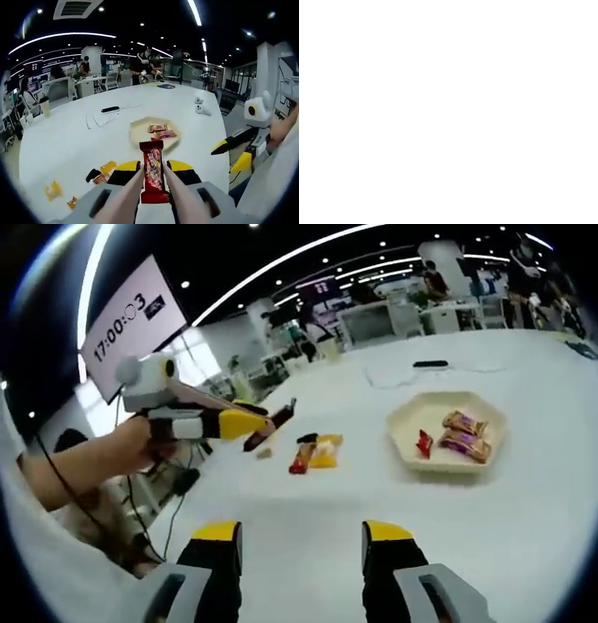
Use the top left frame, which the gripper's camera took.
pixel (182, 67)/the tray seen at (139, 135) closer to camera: The tray seen at (139, 135)
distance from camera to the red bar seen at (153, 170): 3.6 inches
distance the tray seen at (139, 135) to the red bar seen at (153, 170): 11.8 inches
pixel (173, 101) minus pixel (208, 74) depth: -138.3 inches
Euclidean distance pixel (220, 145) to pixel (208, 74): 216.8 inches
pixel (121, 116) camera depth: 20.6 inches
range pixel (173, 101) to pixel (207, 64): 210.1 inches
